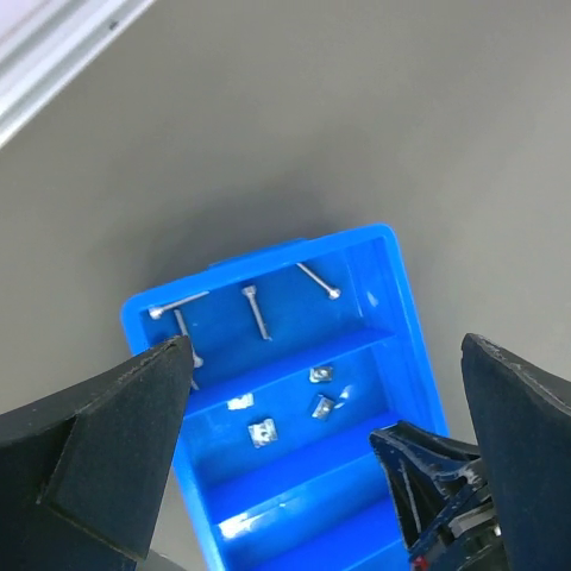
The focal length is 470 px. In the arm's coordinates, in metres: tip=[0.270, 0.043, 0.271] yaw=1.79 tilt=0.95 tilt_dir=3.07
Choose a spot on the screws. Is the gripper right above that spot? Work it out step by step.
Screws: pixel (255, 312)
Spot straight below the gripper: (216, 316)
Offset right in the image ≈ 0.031 m
Offset up in the image ≈ 0.003 m
Image right, in the arm's axes = (cos(yaw), sin(yaw)) = (cos(1.79), sin(1.79)) = (-0.217, 0.976)
Image up, in the arm's axes = (-sin(yaw), cos(yaw)) = (-0.976, -0.217)
Move = offset right × image right + offset up × image up = 0.031 × (-0.217, 0.976) + 0.003 × (-0.976, -0.217) = (-0.010, 0.030) m
Goal = tip + move = (0.270, 0.043) + (-0.010, 0.030) = (0.260, 0.073) m
Distance to move = √((-0.010)² + 0.030²) = 0.032 m
Lined up (within 0.02 m)? 0.032 ≥ 0.02, so no
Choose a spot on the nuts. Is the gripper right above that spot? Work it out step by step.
Nuts: pixel (261, 433)
Spot straight below the gripper: (216, 316)
Offset right in the image ≈ 0.036 m
Offset up in the image ≈ -0.099 m
Image right, in the arm's axes = (cos(yaw), sin(yaw)) = (cos(1.79), sin(1.79)) = (-0.217, 0.976)
Image up, in the arm's axes = (-sin(yaw), cos(yaw)) = (-0.976, -0.217)
Move = offset right × image right + offset up × image up = 0.036 × (-0.217, 0.976) + (-0.099) × (-0.976, -0.217) = (0.089, 0.057) m
Goal = tip + move = (0.270, 0.043) + (0.089, 0.057) = (0.359, 0.100) m
Distance to move = √(0.089² + 0.057²) = 0.106 m
Lined up (within 0.02 m)? 0.106 ≥ 0.02, so no
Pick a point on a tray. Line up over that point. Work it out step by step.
Tray: pixel (408, 312)
Spot straight below the gripper: (216, 316)
Offset right in the image ≈ 0.133 m
Offset up in the image ≈ 0.004 m
Image right, in the arm's axes = (cos(yaw), sin(yaw)) = (cos(1.79), sin(1.79)) = (-0.217, 0.976)
Image up, in the arm's axes = (-sin(yaw), cos(yaw)) = (-0.976, -0.217)
Move = offset right × image right + offset up × image up = 0.133 × (-0.217, 0.976) + 0.004 × (-0.976, -0.217) = (-0.033, 0.129) m
Goal = tip + move = (0.270, 0.043) + (-0.033, 0.129) = (0.237, 0.172) m
Distance to move = √((-0.033)² + 0.129²) = 0.133 m
Lined up before moving (within 0.02 m)? 0.133 ≥ 0.02, so no
